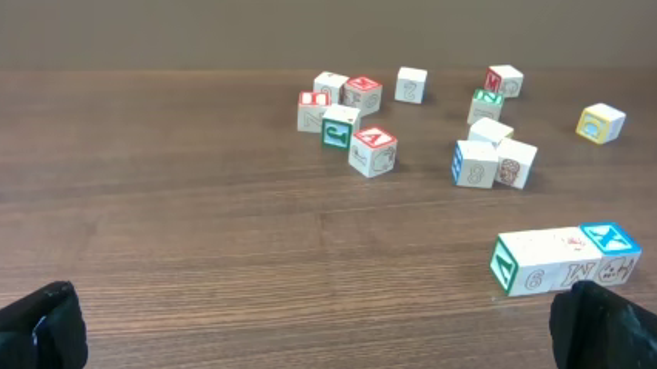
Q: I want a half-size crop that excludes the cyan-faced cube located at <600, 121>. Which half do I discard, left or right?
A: Right
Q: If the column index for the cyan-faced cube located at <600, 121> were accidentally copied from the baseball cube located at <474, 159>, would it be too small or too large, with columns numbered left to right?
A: Too small
